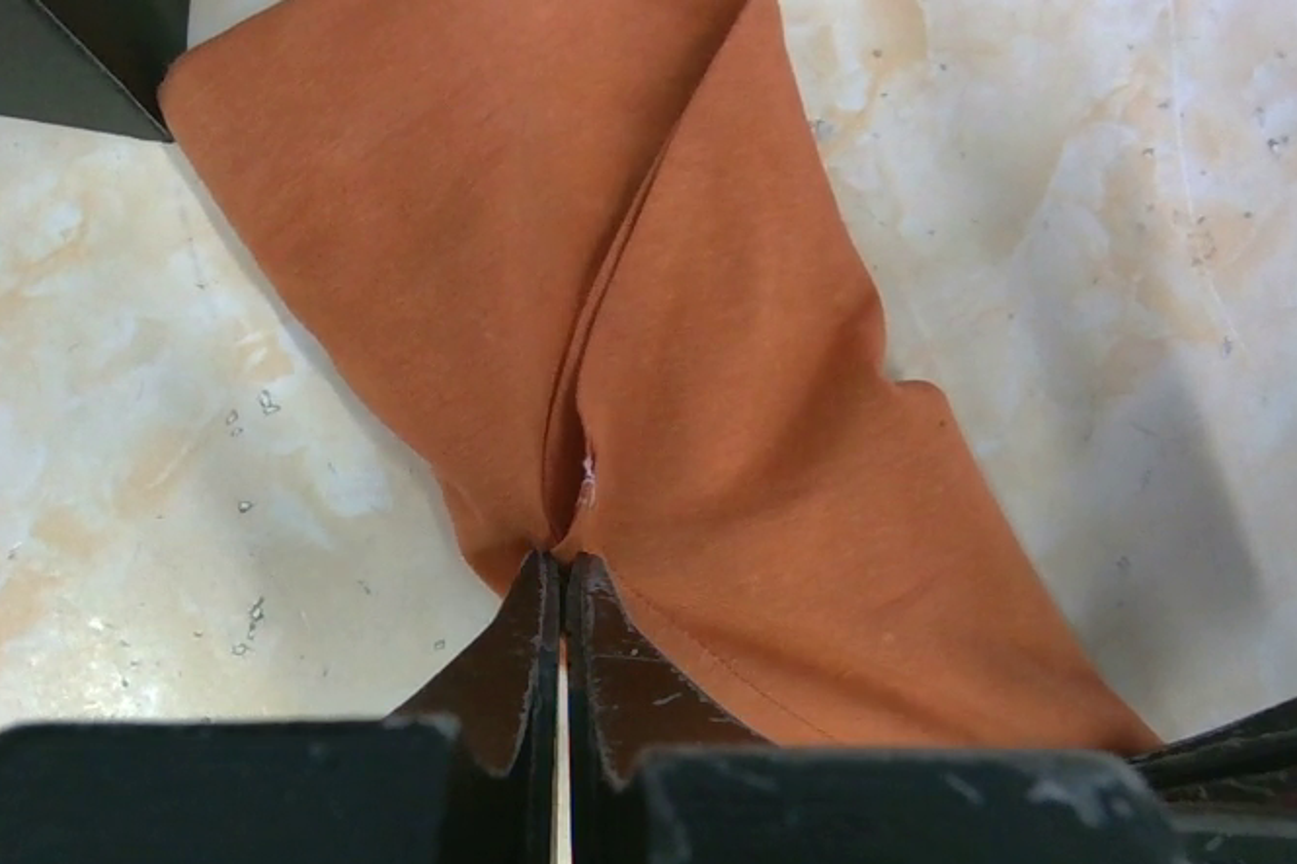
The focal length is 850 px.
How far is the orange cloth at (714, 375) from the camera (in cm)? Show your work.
Actual size ≈ 8.9 cm
Opposite edges: (452, 511), (874, 293)
Size in pixels = √((874 − 452)² + (511 − 293)²) = 475 px
Depth = focal length × actual size / size in pixels = 850 × 8.9 / 475 = 15.9 cm
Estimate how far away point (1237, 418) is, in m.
0.178
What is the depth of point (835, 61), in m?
0.161
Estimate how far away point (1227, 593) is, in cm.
18.1
